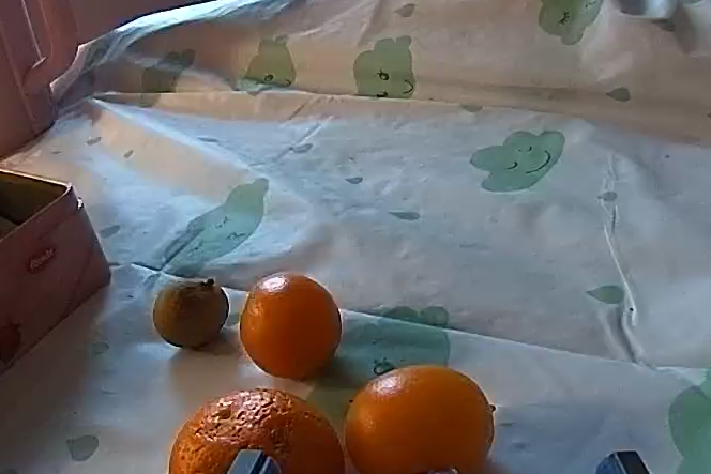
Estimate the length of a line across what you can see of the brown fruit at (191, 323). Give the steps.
True size ≈ 2.4 cm
Edge pixels: (187, 282), (194, 348)
Size in the image = √((194 - 187)² + (348 - 282)²) = 66 px
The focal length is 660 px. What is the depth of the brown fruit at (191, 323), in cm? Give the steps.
Depth = focal length · true size / size in the image = 660 · 2.4 / 66 = 24.0 cm
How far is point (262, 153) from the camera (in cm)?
36.2
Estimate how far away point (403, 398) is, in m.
0.167
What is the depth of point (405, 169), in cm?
33.0
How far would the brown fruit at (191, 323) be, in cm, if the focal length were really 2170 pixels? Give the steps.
Depth = focal length · true size / size in the image = 2170 · 2.4 / 66 = 78.9 cm
